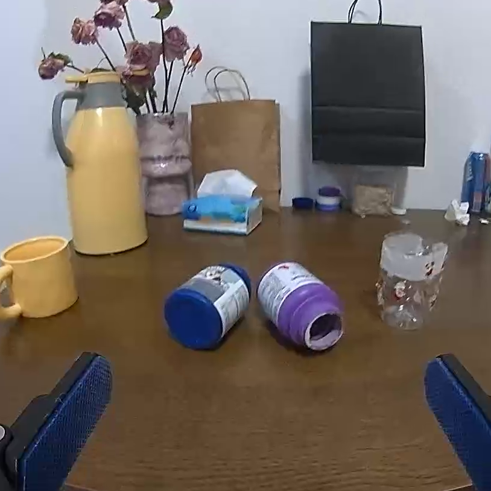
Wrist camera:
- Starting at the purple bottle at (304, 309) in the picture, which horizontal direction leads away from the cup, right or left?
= right
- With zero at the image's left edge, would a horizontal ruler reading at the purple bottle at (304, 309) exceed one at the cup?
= yes
